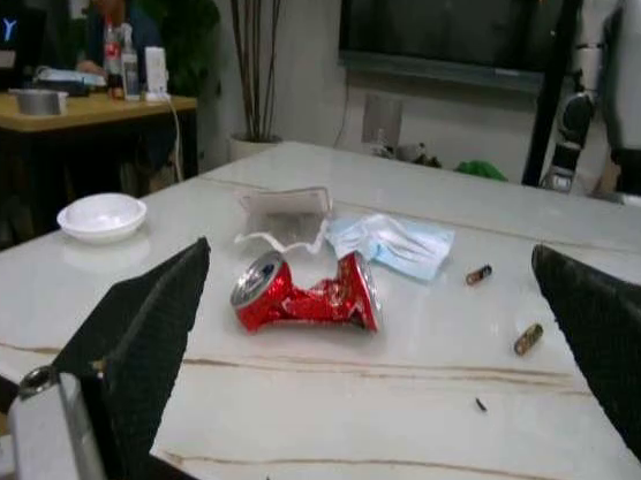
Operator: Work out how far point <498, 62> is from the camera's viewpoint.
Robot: 2.09 meters.
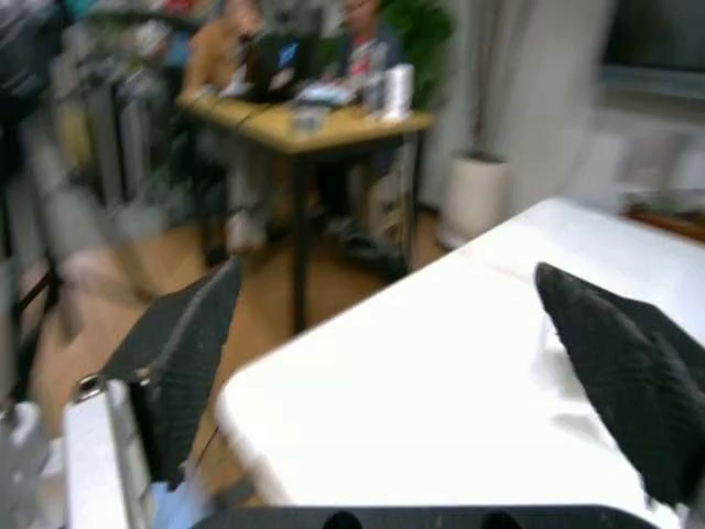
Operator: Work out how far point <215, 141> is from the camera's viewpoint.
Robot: 1.97 meters.
